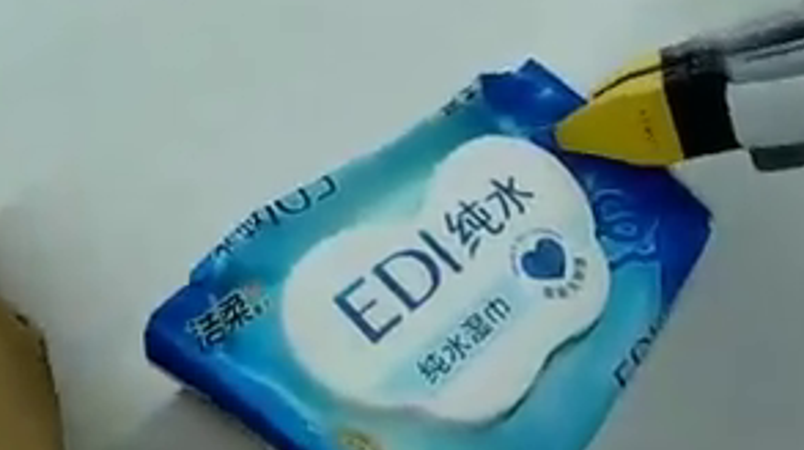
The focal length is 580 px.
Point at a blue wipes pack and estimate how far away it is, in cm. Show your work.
Pixel: (429, 325)
Endpoints: (320, 179), (589, 441)
Apparent size = sqrt((589 - 320)**2 + (441 - 179)**2) = 376 px
Actual size ~ 11.4 cm
Depth = focal length * actual size / apparent size = 580 * 11.4 / 376 = 17.6 cm
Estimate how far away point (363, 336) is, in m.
0.157
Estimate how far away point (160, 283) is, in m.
0.198
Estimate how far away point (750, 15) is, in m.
0.363
